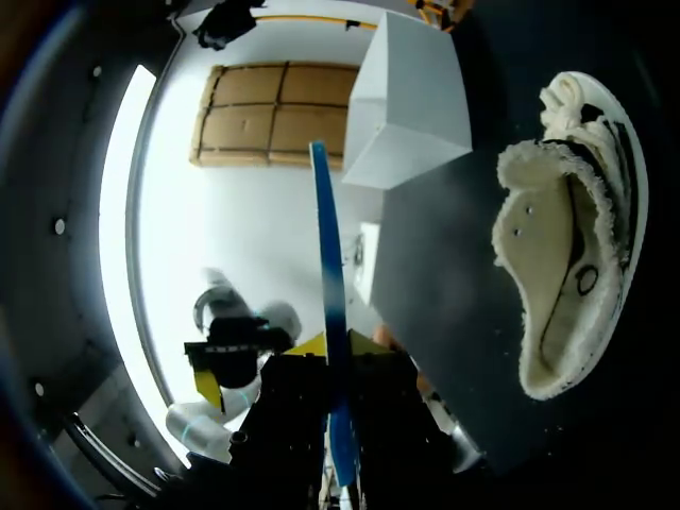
Input: From the viewpoint of this shot, is the spot at pixel column 249, row 132 under 3 m away?
Output: yes
Input: What's the distance from my viewpoint to the spot at pixel column 187, row 273? Answer in m. Tell me briefly.
Output: That's 1.44 m.
Input: The spot at pixel column 376, row 71 vs the spot at pixel column 364, row 266: is the first one farther from the camera?
Output: no
Input: From the camera's point of view, which is nearer: the spot at pixel column 392, row 171 or the spot at pixel column 266, row 222? Tell me briefly.
Output: The spot at pixel column 392, row 171.
Input: Say the depth of the spot at pixel column 248, row 107. Answer in m. Tell me briefly.
Output: The depth is 1.19 m.
